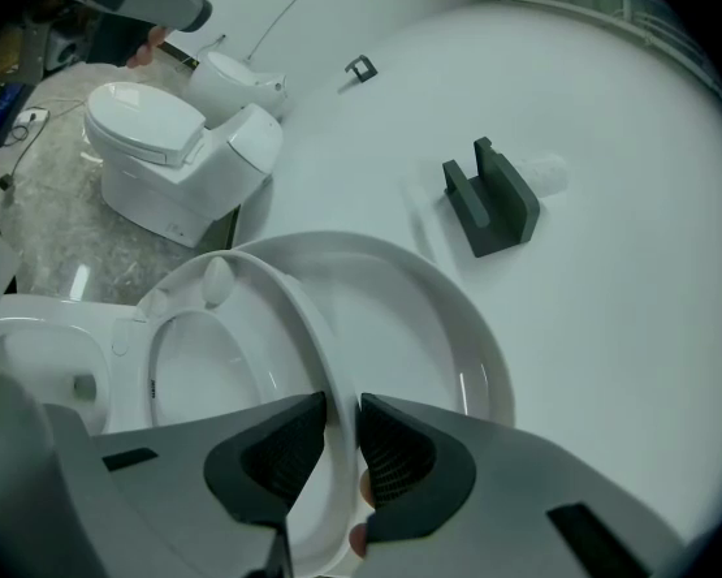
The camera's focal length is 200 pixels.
Prompt: Please verify whether the lens is less than 10cm from the spot at 500,314.
A) No
B) Yes
Response: A)

Prompt: Depth of the spot at 263,160 from the viewer?
A) 50cm
B) 217cm
C) 81cm
D) 133cm
Response: A)

Prompt: Camera distance of the spot at 376,279?
A) 15cm
B) 36cm
C) 10cm
D) 24cm
Response: A)

Prompt: How far does the spot at 269,152 sit from the spot at 281,195?
A) 11cm
B) 7cm
C) 16cm
D) 23cm
Response: D)

Prompt: Distance from camera: which is greater, the spot at 463,356 or the spot at 281,195?
A) the spot at 463,356
B) the spot at 281,195
Response: B)

Prompt: quick q: the spot at 269,152 under 30cm from the cam?
A) Yes
B) No
Response: B)

Prompt: Tell me how far it is between the spot at 463,356 and the spot at 263,154.
A) 39cm
B) 69cm
C) 13cm
D) 23cm
Response: B)

